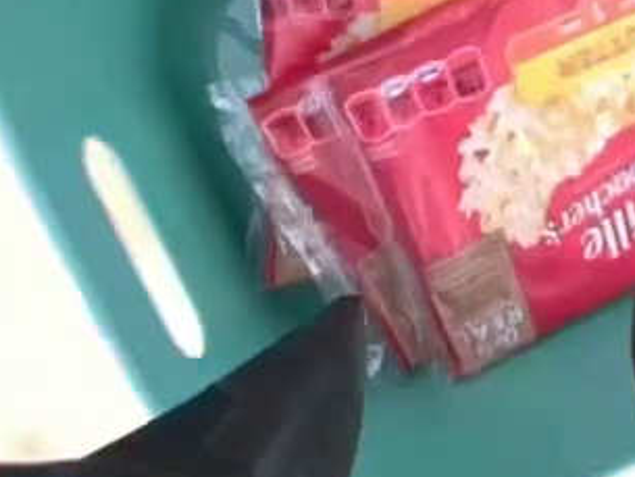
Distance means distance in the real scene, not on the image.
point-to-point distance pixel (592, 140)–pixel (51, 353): 20.7 centimetres
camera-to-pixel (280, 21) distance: 20.4 centimetres
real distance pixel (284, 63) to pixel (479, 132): 6.3 centimetres
